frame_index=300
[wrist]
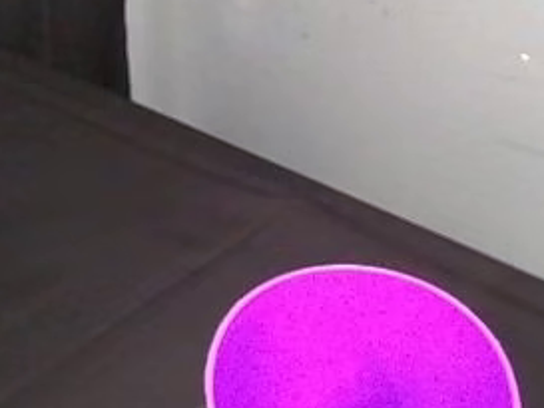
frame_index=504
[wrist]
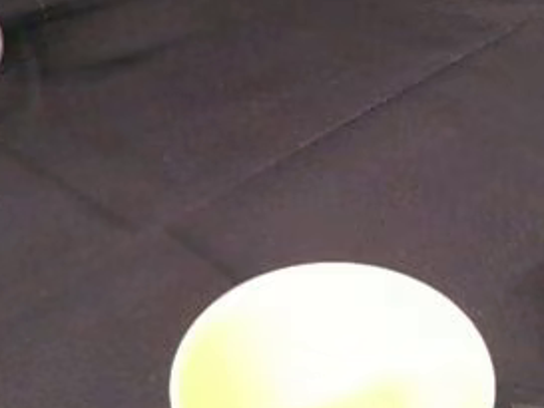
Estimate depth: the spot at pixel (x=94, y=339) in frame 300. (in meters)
0.434
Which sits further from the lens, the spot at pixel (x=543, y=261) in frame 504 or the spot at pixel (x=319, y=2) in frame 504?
spot at pixel (x=319, y=2) in frame 504
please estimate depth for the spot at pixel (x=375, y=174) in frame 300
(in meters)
0.887
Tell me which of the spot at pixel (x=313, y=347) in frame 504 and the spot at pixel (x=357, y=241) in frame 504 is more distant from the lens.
spot at pixel (x=357, y=241) in frame 504
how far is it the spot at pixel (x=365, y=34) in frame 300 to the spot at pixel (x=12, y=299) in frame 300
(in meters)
0.499
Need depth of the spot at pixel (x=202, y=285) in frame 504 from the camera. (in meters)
0.301
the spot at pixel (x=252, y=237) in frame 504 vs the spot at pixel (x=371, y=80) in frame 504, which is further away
spot at pixel (x=371, y=80) in frame 504
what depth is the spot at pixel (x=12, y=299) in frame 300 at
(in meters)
0.459
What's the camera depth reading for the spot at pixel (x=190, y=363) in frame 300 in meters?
0.421
